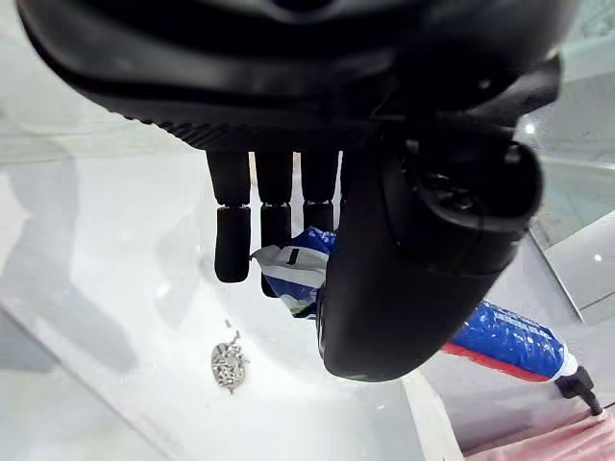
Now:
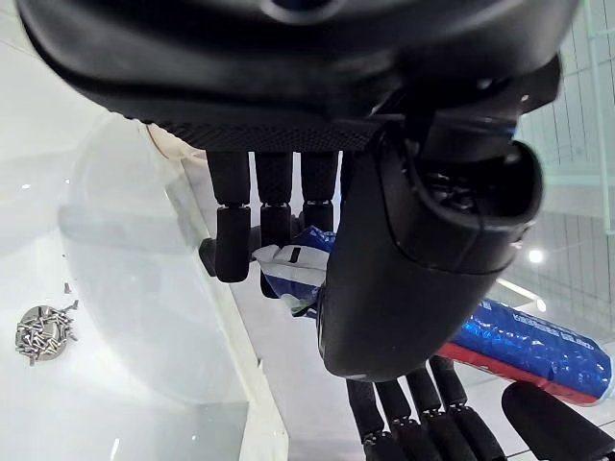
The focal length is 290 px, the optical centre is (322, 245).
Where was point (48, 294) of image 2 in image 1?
[218, 333]
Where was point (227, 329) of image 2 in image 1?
hidden
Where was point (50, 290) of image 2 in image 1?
[218, 329]
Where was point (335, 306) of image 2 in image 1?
on the gripper
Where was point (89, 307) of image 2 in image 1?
[249, 334]
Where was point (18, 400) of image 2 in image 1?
[236, 425]
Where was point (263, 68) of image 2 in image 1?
on the gripper
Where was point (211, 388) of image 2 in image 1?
hidden
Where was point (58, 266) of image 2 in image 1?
[215, 309]
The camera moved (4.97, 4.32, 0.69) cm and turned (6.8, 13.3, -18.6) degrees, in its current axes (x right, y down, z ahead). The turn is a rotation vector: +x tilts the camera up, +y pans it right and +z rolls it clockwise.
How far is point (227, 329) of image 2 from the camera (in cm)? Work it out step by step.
Same point in image 1: hidden, so can't triangulate
Depth by eye ≈ 44.6 cm
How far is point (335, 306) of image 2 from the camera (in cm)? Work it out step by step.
Same point in image 1: it moves with the camera, so can't triangulate
Depth by eye ≈ 7.4 cm
